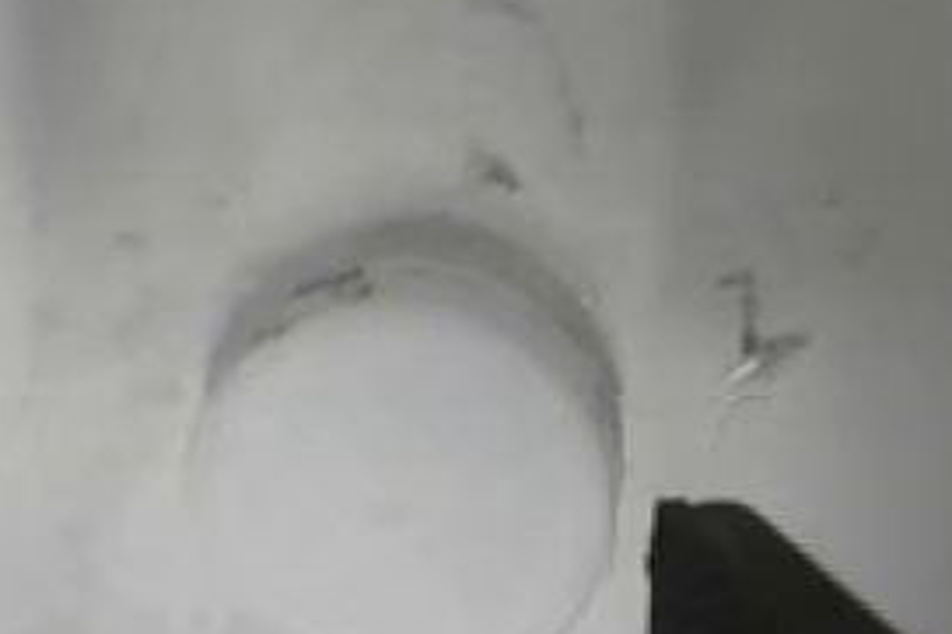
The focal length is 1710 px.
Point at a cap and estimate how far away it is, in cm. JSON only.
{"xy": [407, 453], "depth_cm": 15.2}
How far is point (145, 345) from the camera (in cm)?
15.6
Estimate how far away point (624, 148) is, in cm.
14.2
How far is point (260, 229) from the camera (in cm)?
15.1
